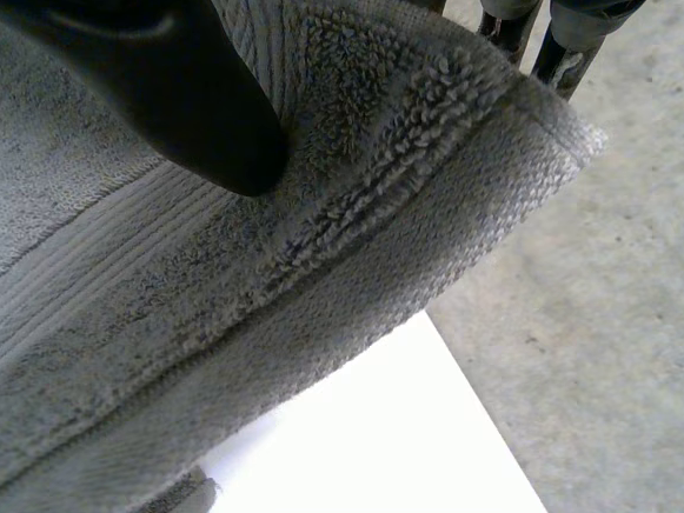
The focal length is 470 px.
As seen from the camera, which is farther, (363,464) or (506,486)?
(506,486)

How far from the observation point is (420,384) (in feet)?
1.78

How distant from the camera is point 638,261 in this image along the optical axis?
536mm

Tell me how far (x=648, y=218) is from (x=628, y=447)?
0.28m

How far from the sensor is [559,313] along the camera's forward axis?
0.58m

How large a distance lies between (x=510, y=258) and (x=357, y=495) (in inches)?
14.50

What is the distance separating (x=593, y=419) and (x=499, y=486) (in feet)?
0.47

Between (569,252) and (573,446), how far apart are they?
0.24 metres

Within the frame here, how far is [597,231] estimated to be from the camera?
557 millimetres

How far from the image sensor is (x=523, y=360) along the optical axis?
1.998 ft

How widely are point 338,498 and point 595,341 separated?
1.251 feet

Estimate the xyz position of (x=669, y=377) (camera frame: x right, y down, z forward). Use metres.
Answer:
(0.376, 0.139, 0.526)

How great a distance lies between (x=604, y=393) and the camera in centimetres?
56.1

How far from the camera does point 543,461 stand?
0.60 metres

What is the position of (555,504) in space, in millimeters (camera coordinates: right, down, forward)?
(274, 319, 595)

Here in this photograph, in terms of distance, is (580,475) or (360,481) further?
(580,475)

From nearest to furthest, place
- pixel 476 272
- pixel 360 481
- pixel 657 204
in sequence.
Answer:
pixel 360 481
pixel 657 204
pixel 476 272

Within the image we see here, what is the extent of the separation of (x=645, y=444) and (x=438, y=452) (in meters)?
0.26

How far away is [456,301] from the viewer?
652 millimetres

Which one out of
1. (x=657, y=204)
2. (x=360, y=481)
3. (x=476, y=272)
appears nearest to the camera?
(x=360, y=481)

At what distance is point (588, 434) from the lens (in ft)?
1.88

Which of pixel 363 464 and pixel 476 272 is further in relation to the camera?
pixel 476 272

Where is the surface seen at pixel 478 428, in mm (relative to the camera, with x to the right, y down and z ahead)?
(174, 219, 589)
